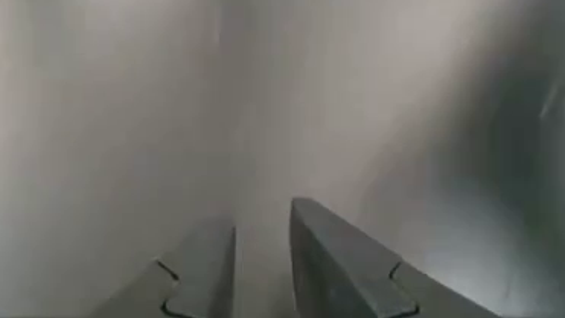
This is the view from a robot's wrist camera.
Which one is more in the foreground, point (555, 298) or point (61, 55)?

point (555, 298)

What's the spatial distance between point (60, 232) and point (61, 55) in m? Leave out the unit.

0.069

Point (110, 63) and point (165, 225): which of them is farther from the lens?

point (110, 63)

